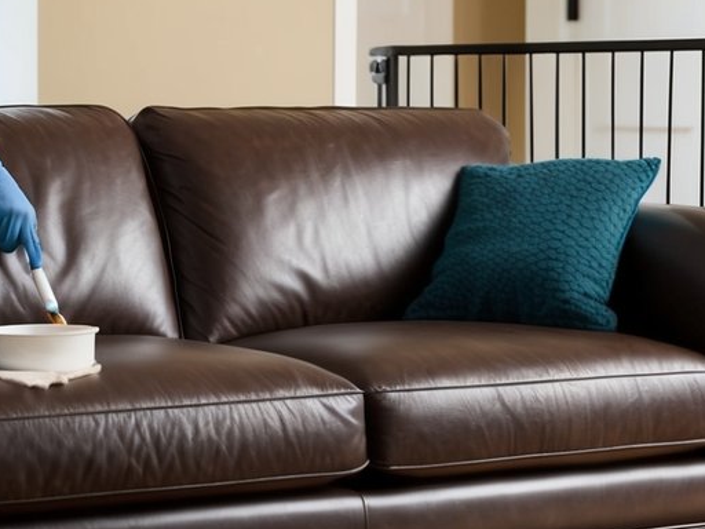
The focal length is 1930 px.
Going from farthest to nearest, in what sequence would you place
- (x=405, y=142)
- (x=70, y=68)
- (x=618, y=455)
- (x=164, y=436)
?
(x=70, y=68)
(x=405, y=142)
(x=618, y=455)
(x=164, y=436)

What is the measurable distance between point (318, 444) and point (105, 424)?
34 centimetres

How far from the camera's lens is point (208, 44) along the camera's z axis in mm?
4858

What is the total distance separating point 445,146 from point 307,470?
1098 millimetres

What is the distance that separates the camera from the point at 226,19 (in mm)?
4886

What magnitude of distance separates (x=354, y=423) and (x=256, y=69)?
230 centimetres

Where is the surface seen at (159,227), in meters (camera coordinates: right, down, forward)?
(-0.33, -0.06, 3.31)

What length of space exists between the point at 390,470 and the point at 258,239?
671mm

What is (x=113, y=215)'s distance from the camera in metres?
3.21

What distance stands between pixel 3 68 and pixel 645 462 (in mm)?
2151

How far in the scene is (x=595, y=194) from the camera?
3361 mm

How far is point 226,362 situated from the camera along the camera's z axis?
108 inches

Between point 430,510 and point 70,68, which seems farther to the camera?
point 70,68

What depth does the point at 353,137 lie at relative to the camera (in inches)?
140

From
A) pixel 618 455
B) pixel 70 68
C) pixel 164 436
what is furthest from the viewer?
pixel 70 68

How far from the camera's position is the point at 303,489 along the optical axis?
2.75 m

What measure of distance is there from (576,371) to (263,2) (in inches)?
86.8

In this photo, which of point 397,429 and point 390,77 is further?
point 390,77

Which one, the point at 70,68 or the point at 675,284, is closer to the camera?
the point at 675,284

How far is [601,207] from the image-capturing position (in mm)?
3342

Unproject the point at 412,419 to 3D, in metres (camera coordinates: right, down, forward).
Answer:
(0.09, 0.22, 2.81)

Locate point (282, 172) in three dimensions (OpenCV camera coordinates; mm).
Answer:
(-124, -163, 3427)

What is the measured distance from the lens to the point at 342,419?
108 inches
